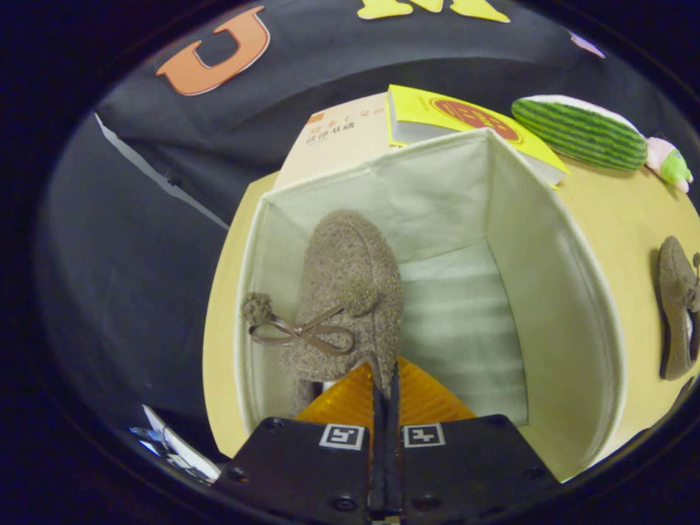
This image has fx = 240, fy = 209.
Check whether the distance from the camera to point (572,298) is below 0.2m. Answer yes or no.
Yes.
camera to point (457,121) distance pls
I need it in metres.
0.204
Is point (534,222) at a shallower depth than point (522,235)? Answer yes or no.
Yes.
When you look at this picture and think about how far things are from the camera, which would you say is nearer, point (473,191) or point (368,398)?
point (368,398)
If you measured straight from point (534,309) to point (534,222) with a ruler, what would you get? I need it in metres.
0.079
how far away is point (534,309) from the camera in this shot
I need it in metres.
0.132
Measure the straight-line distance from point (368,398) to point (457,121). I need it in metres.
0.307
